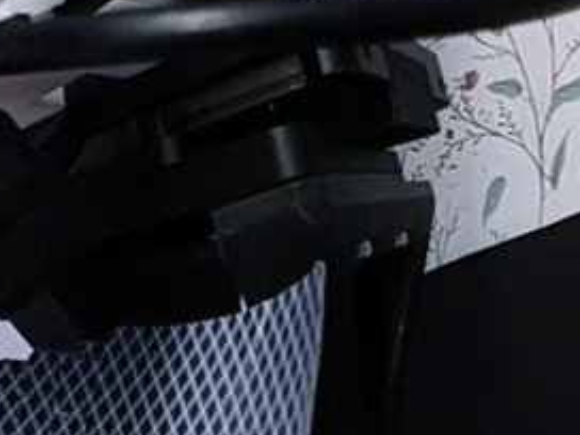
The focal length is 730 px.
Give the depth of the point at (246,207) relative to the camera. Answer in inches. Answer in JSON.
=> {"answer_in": 5}
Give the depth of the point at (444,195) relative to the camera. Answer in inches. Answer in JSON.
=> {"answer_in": 15}
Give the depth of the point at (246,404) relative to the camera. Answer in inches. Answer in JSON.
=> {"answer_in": 4}
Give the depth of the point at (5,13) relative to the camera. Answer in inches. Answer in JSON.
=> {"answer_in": 3}
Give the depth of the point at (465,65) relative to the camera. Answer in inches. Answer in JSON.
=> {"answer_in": 15}
